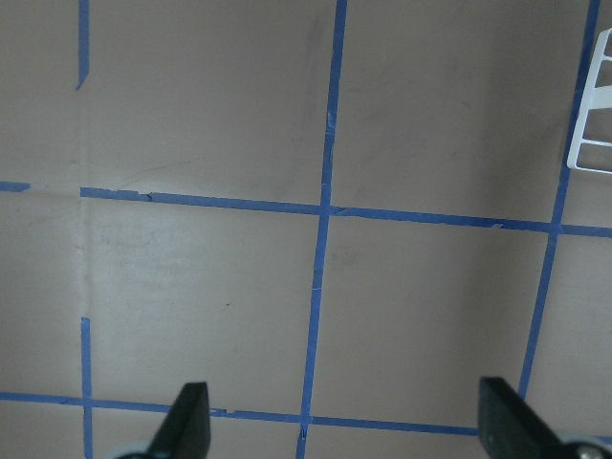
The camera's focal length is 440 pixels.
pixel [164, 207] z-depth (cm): 45.5
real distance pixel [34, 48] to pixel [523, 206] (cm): 50.5
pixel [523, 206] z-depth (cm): 45.1
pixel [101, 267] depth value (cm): 46.8
